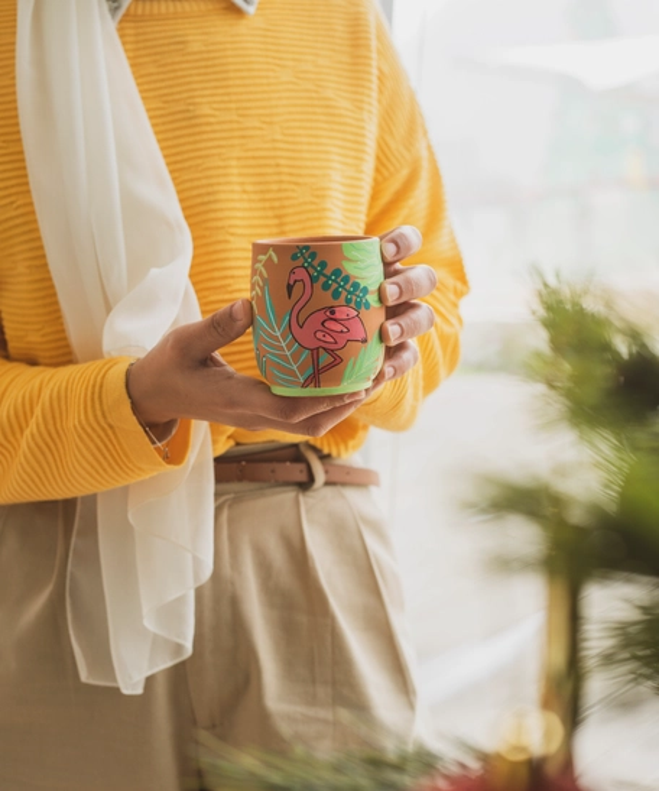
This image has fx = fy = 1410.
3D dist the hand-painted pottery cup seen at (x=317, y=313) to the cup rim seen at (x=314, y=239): 2.5 inches
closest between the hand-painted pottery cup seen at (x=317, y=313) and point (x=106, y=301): The hand-painted pottery cup seen at (x=317, y=313)
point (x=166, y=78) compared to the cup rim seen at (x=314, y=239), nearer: The cup rim seen at (x=314, y=239)
